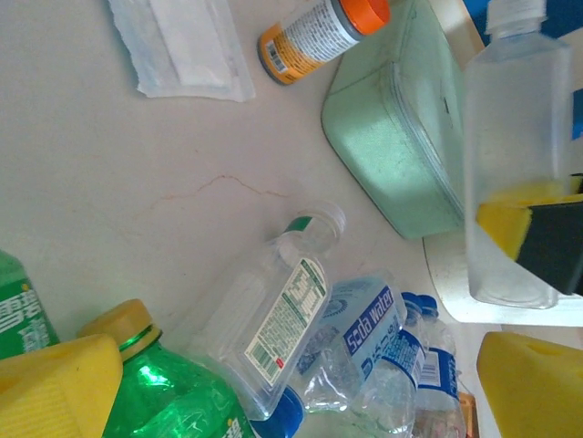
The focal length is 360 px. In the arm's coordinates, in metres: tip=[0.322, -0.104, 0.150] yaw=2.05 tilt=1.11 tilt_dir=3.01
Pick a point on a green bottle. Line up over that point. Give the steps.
Green bottle: at (170, 397)
Where the gripper would land: (133, 355)
Error right in the picture ~ 0.016 m
Error up in the picture ~ -0.016 m
Picture right, in the arm's axes = (cos(yaw), sin(yaw)) = (cos(2.05), sin(2.05)) = (-0.461, 0.887)
Picture up, in the arm's axes = (-sin(yaw), cos(yaw)) = (-0.887, -0.461)
Move = error right * picture right + error up * picture up = 0.016 * (-0.461, 0.887) + (-0.016) * (-0.887, -0.461) = (0.007, 0.022) m
New position = tip + move = (0.322, -0.104) + (0.007, 0.022) = (0.329, -0.082) m
Distance to move = sqrt(0.007**2 + 0.022**2) = 0.023 m
Lined up to begin with (within 0.02 m)? 0.023 >= 0.02, so no
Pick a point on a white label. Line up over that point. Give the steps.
White label: at (280, 333)
Where the gripper would land: (133, 355)
Error right in the picture ~ 0.069 m
Error up in the picture ~ 0.011 m
Picture right, in the arm's axes = (cos(yaw), sin(yaw)) = (cos(2.05), sin(2.05)) = (-0.461, 0.887)
Picture up, in the arm's axes = (-sin(yaw), cos(yaw)) = (-0.887, -0.461)
Move = error right * picture right + error up * picture up = 0.069 * (-0.461, 0.887) + 0.011 * (-0.887, -0.461) = (-0.042, 0.056) m
New position = tip + move = (0.322, -0.104) + (-0.042, 0.056) = (0.280, -0.048) m
Distance to move = sqrt((-0.042)**2 + 0.056**2) = 0.070 m
Lined up to begin with (within 0.02 m)? 0.070 >= 0.02, so no
